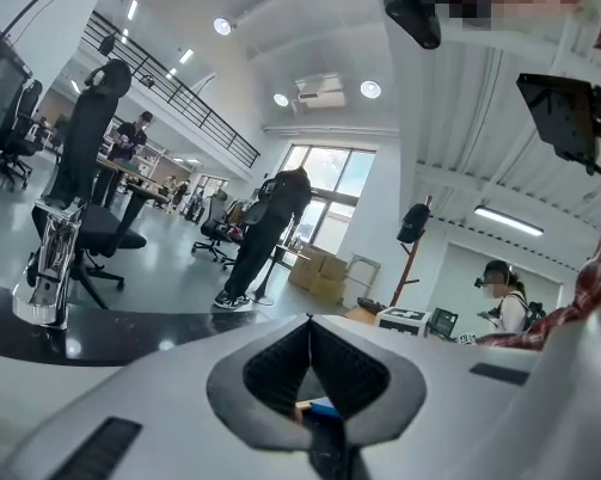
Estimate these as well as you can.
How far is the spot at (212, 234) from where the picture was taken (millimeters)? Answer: 2828mm
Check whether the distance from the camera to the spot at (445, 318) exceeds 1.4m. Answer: yes
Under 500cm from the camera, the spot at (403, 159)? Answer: yes
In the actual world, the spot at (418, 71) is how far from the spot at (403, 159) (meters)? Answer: 1.247m
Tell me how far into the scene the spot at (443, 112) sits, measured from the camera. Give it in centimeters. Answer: 129.9cm
